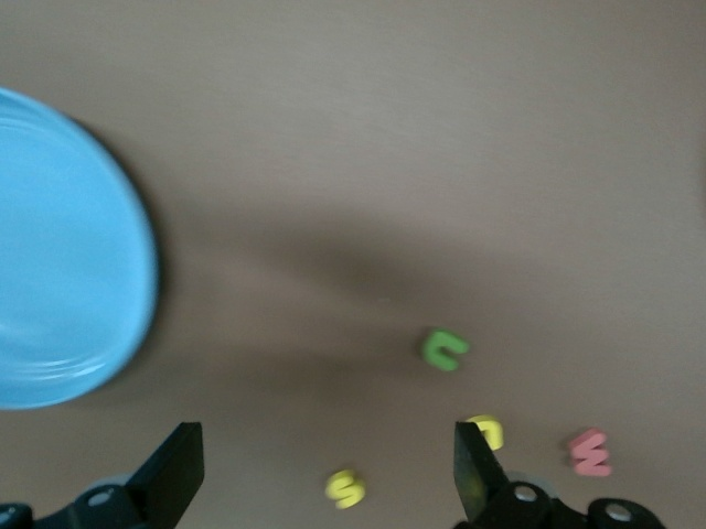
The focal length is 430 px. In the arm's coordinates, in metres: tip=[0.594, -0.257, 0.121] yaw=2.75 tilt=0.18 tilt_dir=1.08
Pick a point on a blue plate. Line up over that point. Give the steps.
Blue plate: at (77, 241)
Where the gripper would land: (344, 312)
Error right in the picture ~ -0.168 m
Error up in the picture ~ 0.053 m
Picture right, in the arm's axes = (cos(yaw), sin(yaw)) = (cos(2.75), sin(2.75)) = (-0.924, 0.382)
Picture up, in the arm's axes = (-sin(yaw), cos(yaw)) = (-0.382, -0.924)
Move = error right * picture right + error up * picture up = -0.168 * (-0.924, 0.382) + 0.053 * (-0.382, -0.924) = (0.135, -0.113) m
Goal = tip + move = (0.594, -0.257) + (0.135, -0.113) = (0.729, -0.370) m
Length of the move = sqrt(0.135**2 + (-0.113)**2) = 0.176 m
Already lined up (within 0.02 m)? 0.176 >= 0.02, so no
